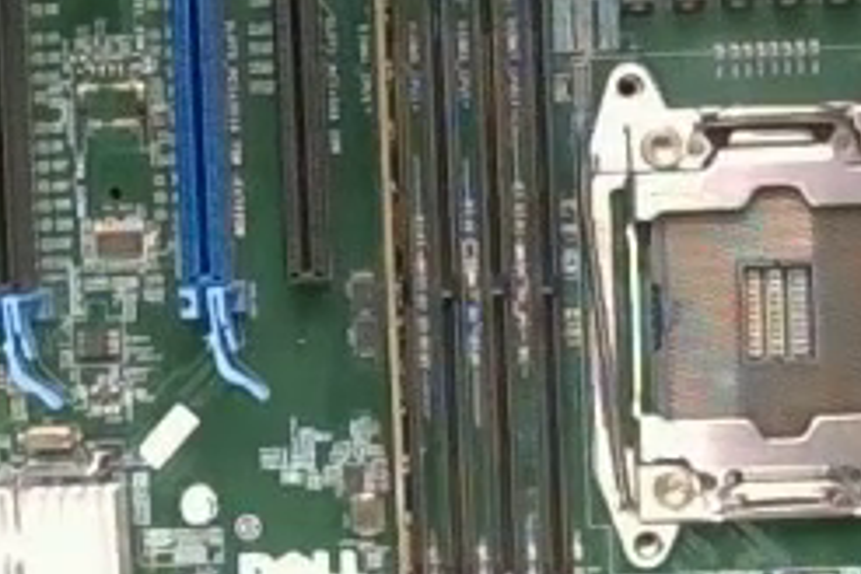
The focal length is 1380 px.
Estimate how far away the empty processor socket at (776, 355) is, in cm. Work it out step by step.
Physical size ≈ 8.4 cm
Edges: (766, 107), (783, 520)
Size in pixels = √((783 - 766)² + (520 - 107)²) = 413 px
Distance = focal length · physical size / size in pixels = 1380 · 8.4 / 413 = 28.1 cm
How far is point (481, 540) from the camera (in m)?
0.28
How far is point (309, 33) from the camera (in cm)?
27.7
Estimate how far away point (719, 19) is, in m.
0.28
